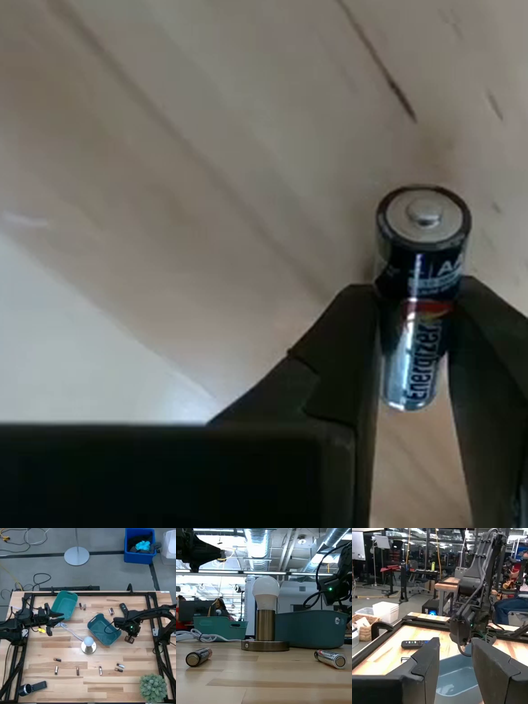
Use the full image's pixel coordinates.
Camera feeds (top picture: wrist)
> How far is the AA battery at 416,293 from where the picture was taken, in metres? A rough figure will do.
0.09 metres
